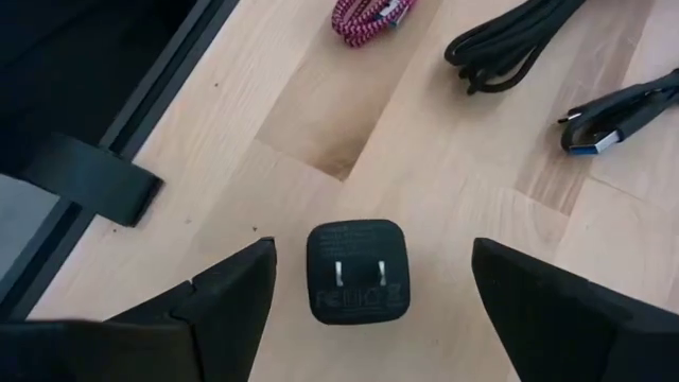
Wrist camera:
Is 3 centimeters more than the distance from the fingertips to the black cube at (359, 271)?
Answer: yes
